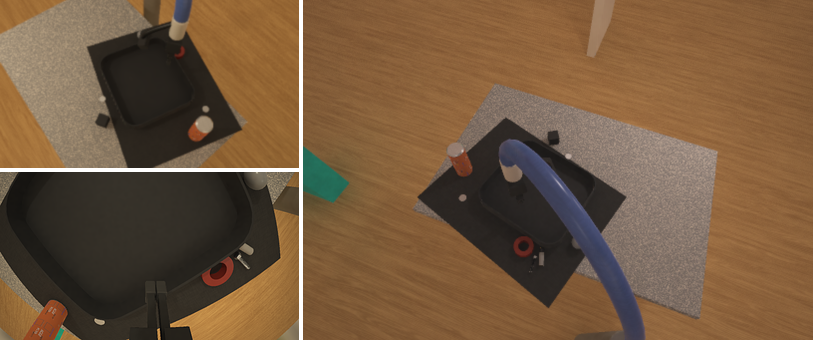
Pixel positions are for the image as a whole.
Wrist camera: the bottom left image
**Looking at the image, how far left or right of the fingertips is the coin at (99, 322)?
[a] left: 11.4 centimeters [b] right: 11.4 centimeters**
a

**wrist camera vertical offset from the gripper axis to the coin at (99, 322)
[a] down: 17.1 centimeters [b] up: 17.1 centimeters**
a

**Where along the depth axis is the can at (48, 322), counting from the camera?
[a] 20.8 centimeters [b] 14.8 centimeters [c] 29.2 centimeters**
a

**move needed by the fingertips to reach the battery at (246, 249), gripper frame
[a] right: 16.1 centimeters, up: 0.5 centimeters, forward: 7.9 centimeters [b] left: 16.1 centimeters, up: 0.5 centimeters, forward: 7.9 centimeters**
a

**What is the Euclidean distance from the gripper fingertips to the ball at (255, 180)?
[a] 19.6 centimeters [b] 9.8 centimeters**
a

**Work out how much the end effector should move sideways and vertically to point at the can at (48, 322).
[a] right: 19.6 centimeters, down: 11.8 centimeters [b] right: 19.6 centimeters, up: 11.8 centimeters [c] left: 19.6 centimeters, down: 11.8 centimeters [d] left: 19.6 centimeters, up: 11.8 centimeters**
c

